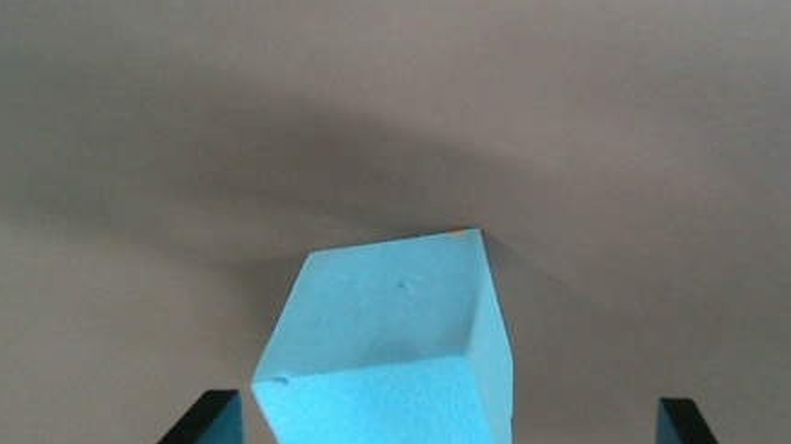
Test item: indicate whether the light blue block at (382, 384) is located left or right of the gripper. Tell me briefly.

With the gripper as reference, the light blue block at (382, 384) sits to the left.

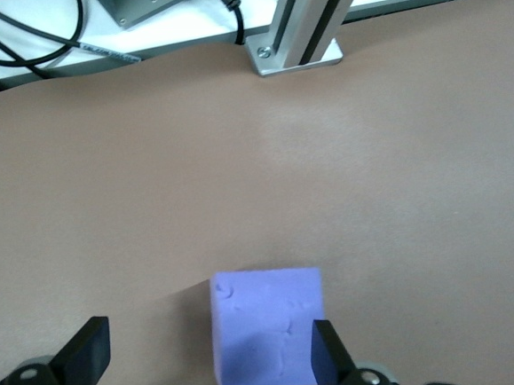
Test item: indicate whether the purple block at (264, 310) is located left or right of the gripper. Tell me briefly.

With the gripper as reference, the purple block at (264, 310) sits to the right.

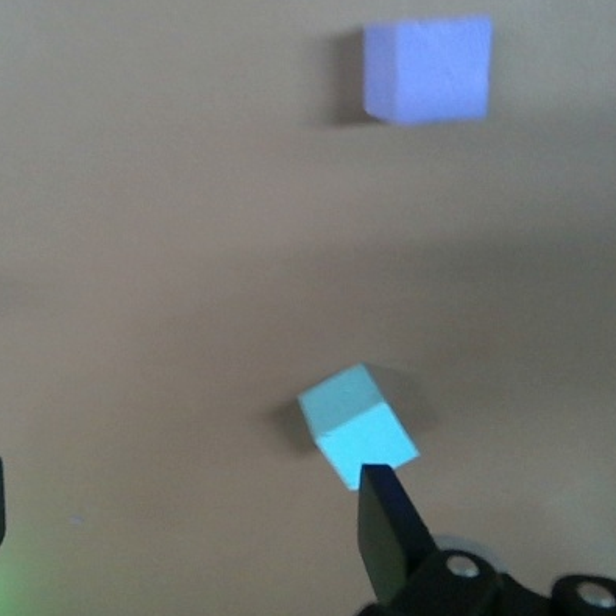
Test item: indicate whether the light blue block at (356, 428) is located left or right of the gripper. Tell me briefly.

With the gripper as reference, the light blue block at (356, 428) sits to the right.

